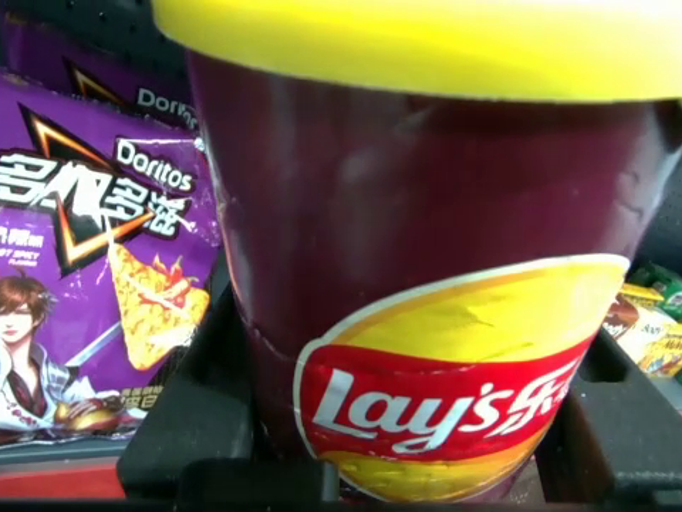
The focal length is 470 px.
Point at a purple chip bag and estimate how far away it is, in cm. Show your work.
Position in the image: (60, 300)
Edges: (49, 441), (80, 101)
Size in pixels = √((80 − 49)² + (441 − 101)²) = 341 px
Actual size ≈ 20.7 cm
Distance from the camera = focal length × actual size / size in pixels = 470 × 20.7 / 341 = 28.5 cm
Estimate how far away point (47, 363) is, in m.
0.261
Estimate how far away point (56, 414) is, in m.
0.269
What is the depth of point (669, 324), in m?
0.650
